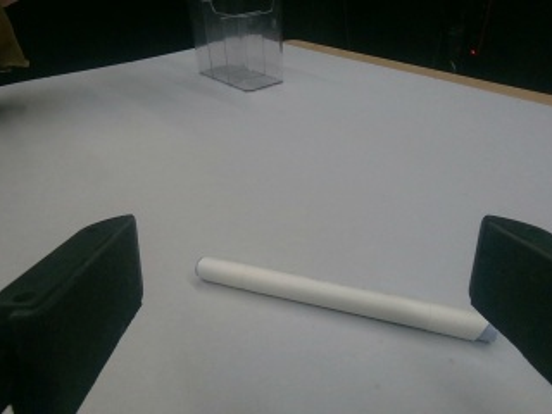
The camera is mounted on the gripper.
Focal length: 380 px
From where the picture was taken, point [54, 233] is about 241 mm away.
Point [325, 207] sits 260 mm from the camera.
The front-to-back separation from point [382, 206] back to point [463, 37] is 1653 mm.
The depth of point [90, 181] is 294 mm.
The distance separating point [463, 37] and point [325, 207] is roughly 2076 mm.
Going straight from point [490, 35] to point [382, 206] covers 2008 mm.
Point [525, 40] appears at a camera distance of 1665 mm.
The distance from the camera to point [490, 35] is 1819 mm.
